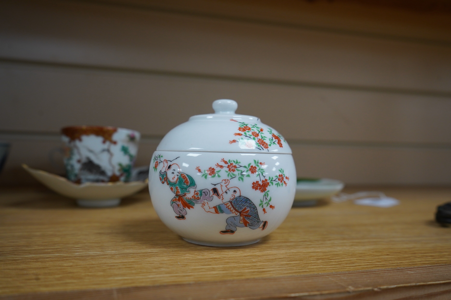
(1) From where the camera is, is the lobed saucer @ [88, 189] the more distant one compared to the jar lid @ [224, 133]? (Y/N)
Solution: Y
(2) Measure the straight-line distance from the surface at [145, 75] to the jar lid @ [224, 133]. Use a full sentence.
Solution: Measured point to point, the surface at [145, 75] and the jar lid @ [224, 133] are 33.0 centimetres apart.
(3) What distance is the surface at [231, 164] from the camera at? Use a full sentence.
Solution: Relative to the camera, the surface at [231, 164] sits at a depth of 26.8 centimetres.
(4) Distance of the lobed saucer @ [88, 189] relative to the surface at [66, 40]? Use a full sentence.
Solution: distance from the surface at [66, 40] to the lobed saucer @ [88, 189] is roughly 23.8 centimetres
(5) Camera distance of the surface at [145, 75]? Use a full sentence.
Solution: In this image, the depth of the surface at [145, 75] is roughly 57.2 centimetres.
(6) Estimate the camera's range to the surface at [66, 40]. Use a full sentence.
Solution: The surface at [66, 40] appears at a camera distance of 53.8 centimetres.
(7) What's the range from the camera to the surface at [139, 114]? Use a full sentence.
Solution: Measured from the camera, the surface at [139, 114] is 57.2 centimetres away.
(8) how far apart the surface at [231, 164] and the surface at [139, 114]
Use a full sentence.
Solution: The direct distance between the surface at [231, 164] and the surface at [139, 114] works out to 33.4 centimetres.
